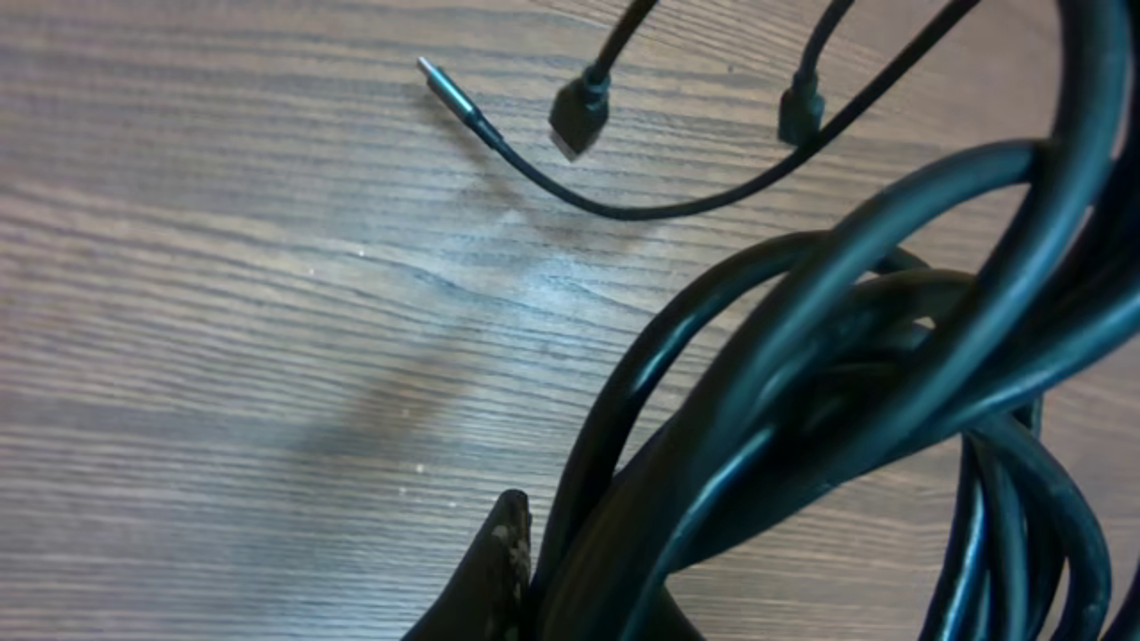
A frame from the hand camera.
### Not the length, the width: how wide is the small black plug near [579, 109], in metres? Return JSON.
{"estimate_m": 0.024}

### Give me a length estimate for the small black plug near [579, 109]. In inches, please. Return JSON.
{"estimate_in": 1.4}

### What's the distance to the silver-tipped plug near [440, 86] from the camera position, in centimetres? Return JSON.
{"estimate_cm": 24.2}

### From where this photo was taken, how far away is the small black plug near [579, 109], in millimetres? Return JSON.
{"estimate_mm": 258}

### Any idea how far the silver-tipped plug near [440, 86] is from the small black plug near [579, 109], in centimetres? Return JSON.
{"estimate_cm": 6.1}

